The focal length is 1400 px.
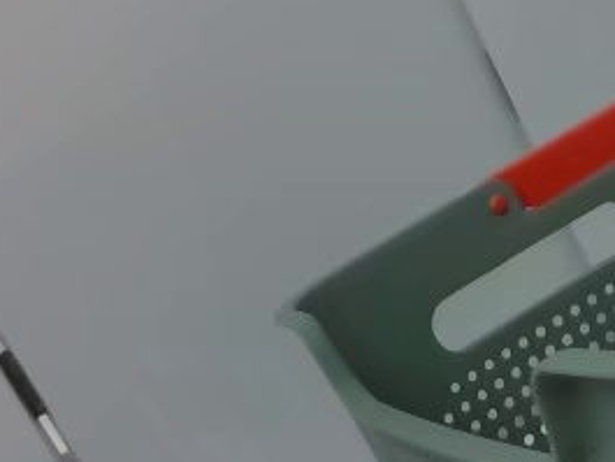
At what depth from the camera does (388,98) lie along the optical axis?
0.914 m

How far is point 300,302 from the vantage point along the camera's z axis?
0.607 metres

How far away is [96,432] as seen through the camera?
2.834 feet

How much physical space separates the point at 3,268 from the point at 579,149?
1.185ft

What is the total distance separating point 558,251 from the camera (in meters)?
0.951

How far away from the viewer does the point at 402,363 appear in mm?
635

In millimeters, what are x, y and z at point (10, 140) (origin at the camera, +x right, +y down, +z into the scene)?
(-171, -52, 847)

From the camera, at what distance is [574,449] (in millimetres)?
363

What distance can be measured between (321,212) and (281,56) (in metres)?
0.100

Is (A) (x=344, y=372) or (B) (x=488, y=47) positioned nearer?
(A) (x=344, y=372)

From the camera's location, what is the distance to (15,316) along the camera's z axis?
85.0 cm

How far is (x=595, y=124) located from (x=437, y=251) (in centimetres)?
10.1

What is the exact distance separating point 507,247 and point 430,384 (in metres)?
0.075

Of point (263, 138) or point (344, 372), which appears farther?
point (263, 138)

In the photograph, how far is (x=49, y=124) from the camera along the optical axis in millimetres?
853

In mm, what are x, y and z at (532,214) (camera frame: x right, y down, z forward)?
(106, -8, 660)

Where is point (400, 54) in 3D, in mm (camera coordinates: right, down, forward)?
(60, -114, 916)

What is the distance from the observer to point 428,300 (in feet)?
2.108

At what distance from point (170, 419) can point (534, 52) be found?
0.322 meters

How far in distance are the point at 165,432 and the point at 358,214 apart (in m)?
0.184
